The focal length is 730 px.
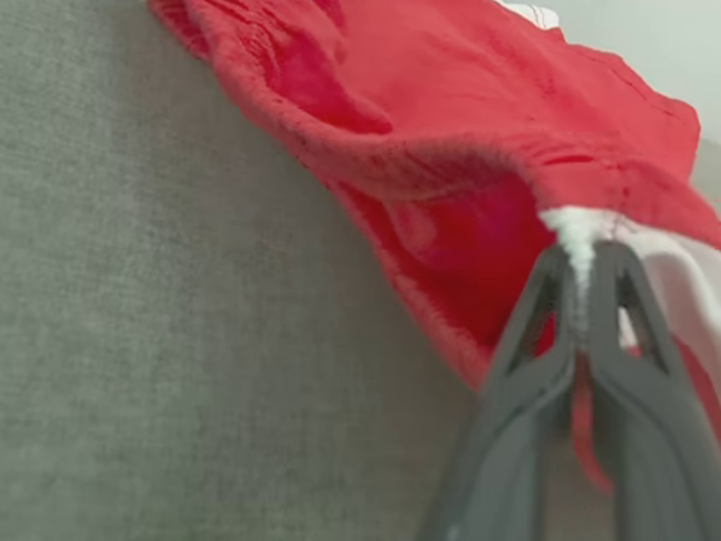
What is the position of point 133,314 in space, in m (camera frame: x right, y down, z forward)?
(-0.044, 0.009, 0.162)

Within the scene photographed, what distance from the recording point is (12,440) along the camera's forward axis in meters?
0.138

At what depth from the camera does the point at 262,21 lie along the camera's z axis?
0.615ft

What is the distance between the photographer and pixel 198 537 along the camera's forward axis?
14.3 centimetres

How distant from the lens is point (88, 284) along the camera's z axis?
16.1cm

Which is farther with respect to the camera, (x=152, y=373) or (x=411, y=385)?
(x=411, y=385)

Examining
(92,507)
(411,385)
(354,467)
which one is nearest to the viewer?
(92,507)

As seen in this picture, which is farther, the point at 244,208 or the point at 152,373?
the point at 244,208

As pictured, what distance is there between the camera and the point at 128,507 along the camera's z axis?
0.463 ft

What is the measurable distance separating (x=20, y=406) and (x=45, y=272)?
28 millimetres

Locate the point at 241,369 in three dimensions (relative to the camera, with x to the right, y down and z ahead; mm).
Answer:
(-24, 21, 167)

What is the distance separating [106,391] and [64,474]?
1.7 centimetres

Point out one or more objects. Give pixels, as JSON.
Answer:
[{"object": "garment", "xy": [454, 110]}]

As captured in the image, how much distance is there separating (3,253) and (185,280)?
0.033m

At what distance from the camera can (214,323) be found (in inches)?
6.71

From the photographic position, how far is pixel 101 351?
0.154 meters

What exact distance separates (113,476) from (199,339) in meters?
0.033

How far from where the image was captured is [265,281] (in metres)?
0.184
